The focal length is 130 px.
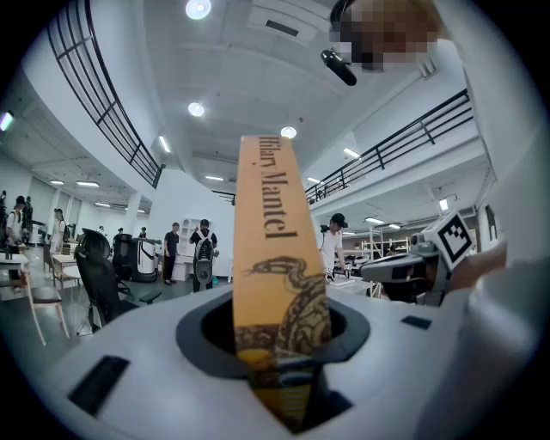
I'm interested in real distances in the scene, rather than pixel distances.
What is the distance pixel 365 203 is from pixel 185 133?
745.6 centimetres

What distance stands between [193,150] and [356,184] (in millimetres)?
7678

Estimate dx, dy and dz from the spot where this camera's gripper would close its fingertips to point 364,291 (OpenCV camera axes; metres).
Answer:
(0.928, 0.687, 0.953)

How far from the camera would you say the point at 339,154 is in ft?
17.610

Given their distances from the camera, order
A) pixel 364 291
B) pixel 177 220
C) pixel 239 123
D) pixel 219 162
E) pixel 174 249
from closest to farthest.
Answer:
pixel 364 291, pixel 174 249, pixel 177 220, pixel 239 123, pixel 219 162

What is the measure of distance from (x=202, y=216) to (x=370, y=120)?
5927 millimetres

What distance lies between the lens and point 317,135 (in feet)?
14.367

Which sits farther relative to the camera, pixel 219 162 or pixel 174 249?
pixel 219 162

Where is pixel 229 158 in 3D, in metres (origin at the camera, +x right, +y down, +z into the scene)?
(-2.462, -3.474, 6.742)

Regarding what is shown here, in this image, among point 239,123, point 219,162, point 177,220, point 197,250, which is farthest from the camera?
point 219,162

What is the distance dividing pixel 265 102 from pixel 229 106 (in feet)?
4.408

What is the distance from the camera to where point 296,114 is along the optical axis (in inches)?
153.24

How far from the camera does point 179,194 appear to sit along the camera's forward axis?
3.777m

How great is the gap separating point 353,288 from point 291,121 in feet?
17.814

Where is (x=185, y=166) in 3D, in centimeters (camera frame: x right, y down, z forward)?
(-459.4, -279.2, 571.7)

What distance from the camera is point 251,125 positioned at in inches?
181.11

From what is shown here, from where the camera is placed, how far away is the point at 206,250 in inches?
90.75

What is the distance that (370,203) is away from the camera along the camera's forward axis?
2920 mm

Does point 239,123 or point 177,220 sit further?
point 239,123

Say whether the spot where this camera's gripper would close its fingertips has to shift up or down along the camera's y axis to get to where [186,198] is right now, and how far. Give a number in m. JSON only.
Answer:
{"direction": "up", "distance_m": 0.751}

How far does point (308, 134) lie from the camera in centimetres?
467.2

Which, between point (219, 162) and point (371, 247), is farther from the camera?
point (219, 162)

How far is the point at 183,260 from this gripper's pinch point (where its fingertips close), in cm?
396.8

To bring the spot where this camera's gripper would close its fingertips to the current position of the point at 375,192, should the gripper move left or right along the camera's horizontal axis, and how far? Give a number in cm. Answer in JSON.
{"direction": "right", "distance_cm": 227.4}

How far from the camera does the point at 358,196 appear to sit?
2.853 meters

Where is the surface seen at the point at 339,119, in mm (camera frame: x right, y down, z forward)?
(2148, -3259, 3287)

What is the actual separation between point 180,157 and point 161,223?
11.689ft
